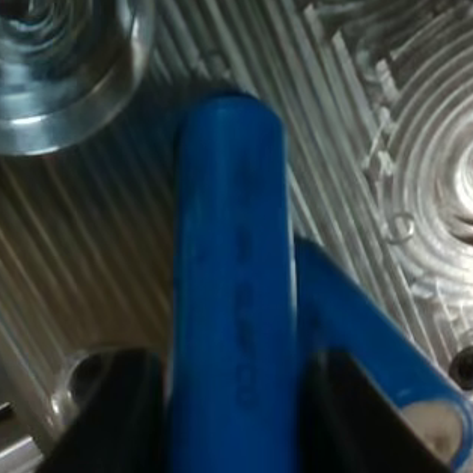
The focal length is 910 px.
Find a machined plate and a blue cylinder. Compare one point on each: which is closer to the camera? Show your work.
Machined plate: pixel (472, 169), depth ≈ 16.8 cm
Blue cylinder: pixel (235, 369), depth ≈ 10.2 cm
Depths: 10.2 < 16.8
Closer to the camera: blue cylinder
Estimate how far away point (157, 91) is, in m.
0.146
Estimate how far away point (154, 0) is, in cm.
14.1
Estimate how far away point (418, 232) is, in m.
0.169
